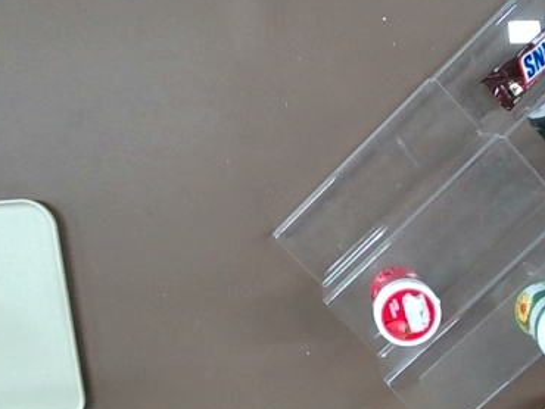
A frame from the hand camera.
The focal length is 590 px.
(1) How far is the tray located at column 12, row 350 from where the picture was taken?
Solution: 0.67 metres.
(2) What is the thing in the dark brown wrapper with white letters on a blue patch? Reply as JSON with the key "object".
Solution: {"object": "Snickers bar"}
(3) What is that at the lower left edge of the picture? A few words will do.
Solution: a pale, flat, tray-like object with rounded corners
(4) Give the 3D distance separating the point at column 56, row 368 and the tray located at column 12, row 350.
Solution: 0.05 metres.
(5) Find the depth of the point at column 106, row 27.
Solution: 0.62 metres.
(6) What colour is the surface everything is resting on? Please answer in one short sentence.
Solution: The surface is brown.
